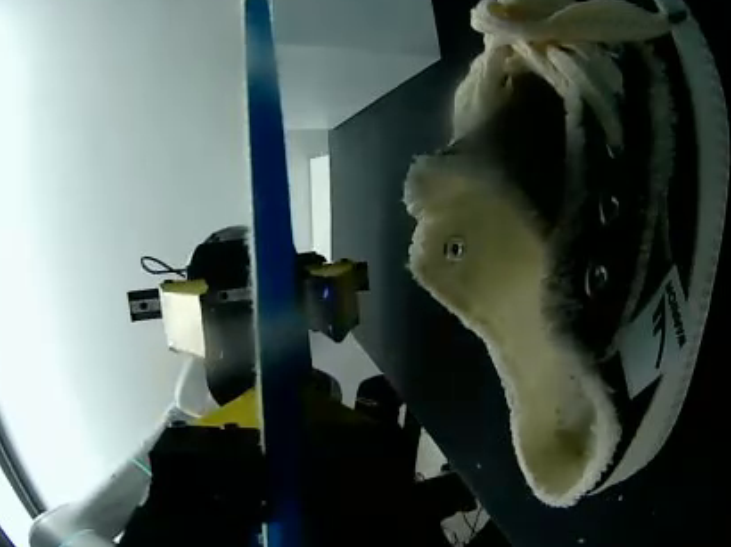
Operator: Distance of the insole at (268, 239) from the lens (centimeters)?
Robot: Approx. 8.2 centimeters.
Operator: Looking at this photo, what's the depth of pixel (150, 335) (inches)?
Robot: Approx. 55.5 inches.
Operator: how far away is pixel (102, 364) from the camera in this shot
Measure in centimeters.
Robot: Approx. 136.3 centimeters.
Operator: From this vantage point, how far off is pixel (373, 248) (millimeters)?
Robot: Approx. 497 millimeters.
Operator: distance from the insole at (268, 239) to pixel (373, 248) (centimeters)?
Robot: Approx. 41.7 centimeters.
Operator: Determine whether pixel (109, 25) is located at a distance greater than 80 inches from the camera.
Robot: No.
